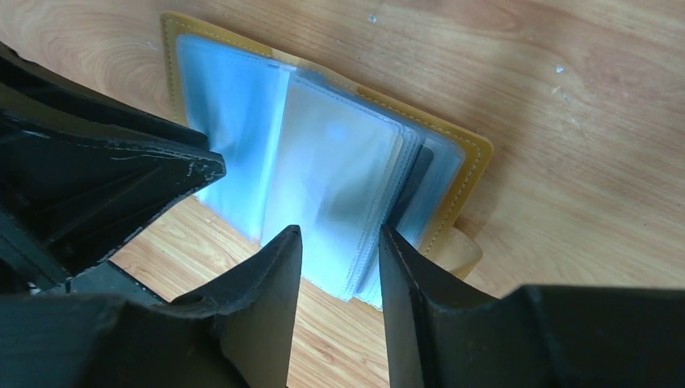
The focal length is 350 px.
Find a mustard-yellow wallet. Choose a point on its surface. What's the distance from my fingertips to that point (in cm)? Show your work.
Where the fingertips would meet: at (325, 234), depth ≈ 14.9 cm
Mustard-yellow wallet: at (348, 163), depth ≈ 14.5 cm
Forward = object depth − fingertip depth = 14.5 − 14.9 = -0.4 cm
Right of the fingertips ≈ 1.0 cm
Down from the fingertips ≈ -3.0 cm
Distance = √(forward² + right² + down²) = √((-0.4)² + 1.0² + (-3.0)²) = 3.2 cm
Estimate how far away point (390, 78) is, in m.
0.139
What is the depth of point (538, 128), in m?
0.124
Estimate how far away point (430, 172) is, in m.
0.138
